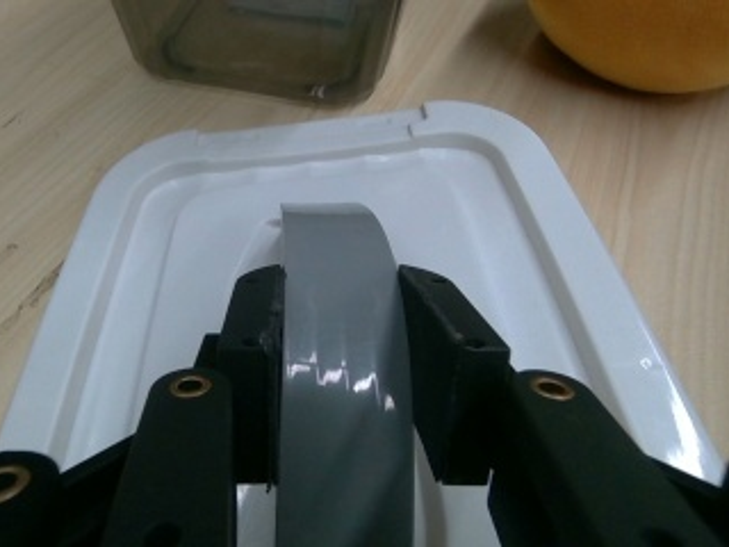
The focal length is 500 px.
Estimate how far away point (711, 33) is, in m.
0.19
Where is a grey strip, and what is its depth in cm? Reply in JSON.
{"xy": [345, 497], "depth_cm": 8.2}
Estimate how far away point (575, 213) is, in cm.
18.2
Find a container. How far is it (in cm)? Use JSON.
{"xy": [301, 51], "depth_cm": 21.2}
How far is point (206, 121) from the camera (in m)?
0.23
